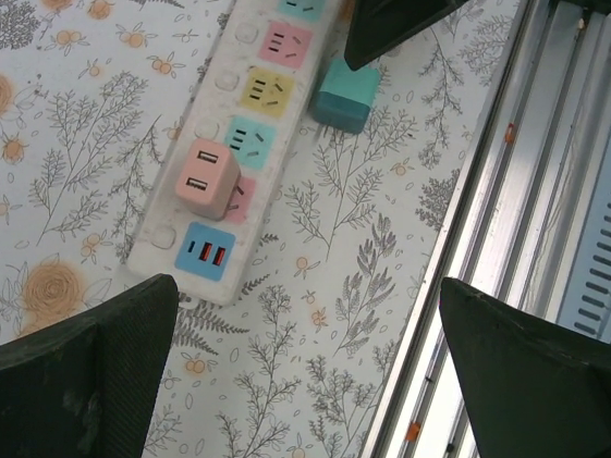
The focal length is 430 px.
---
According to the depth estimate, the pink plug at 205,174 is 26 centimeters from the camera.
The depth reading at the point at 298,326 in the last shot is 32 centimeters.
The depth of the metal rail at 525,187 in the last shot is 34 centimeters.
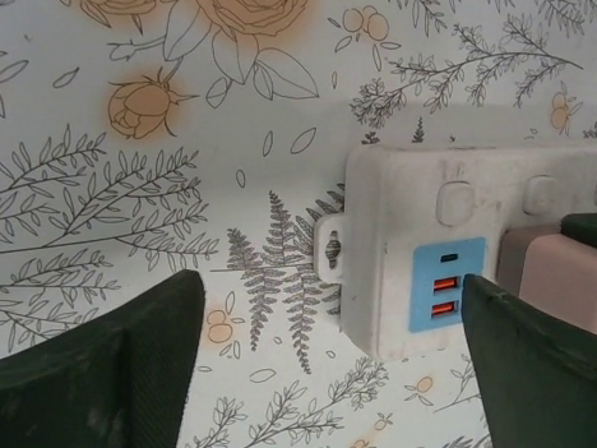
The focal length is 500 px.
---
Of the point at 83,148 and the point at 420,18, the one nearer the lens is the point at 83,148.
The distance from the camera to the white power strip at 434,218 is 17 centimeters.
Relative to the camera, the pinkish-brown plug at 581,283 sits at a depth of 16 centimeters.
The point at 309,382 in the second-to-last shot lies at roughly 31 centimeters from the camera.
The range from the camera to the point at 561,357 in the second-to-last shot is 8 centimeters.
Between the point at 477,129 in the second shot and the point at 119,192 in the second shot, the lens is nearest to the point at 119,192 in the second shot.
